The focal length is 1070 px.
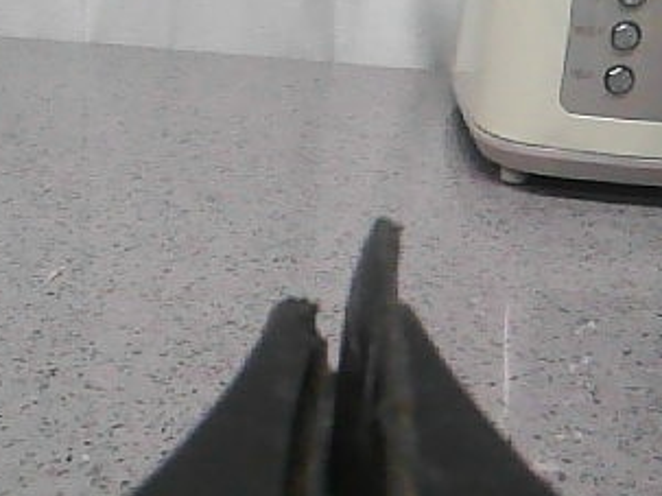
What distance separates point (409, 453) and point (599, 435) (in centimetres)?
25.8

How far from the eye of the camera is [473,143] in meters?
0.598

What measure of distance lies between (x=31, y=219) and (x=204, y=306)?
0.109 meters

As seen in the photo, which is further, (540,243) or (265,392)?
(540,243)

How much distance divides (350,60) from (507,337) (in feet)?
1.380

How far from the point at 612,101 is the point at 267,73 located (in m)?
0.289

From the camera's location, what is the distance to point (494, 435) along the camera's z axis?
8.8 centimetres

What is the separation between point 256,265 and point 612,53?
7.69 inches

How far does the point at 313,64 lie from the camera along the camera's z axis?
75.5cm

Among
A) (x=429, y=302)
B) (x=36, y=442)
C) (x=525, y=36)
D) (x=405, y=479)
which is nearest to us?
(x=405, y=479)

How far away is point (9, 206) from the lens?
1.537ft

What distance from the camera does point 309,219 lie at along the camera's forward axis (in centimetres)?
47.5

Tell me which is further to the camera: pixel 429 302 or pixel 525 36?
pixel 525 36

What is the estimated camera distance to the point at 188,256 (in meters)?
0.430

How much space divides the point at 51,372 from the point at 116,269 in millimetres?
78

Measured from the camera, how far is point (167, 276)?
0.412m

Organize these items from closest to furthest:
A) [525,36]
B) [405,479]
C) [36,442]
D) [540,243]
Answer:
1. [405,479]
2. [36,442]
3. [540,243]
4. [525,36]

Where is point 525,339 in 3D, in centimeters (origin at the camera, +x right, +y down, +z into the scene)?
(6.8, 3.2, 38.2)

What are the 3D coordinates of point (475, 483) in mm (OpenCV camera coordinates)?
(10, 17, 80)

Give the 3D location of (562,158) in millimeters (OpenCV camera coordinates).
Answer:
(110, -42, 507)

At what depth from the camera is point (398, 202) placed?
19.75 inches

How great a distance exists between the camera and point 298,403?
9.0 centimetres
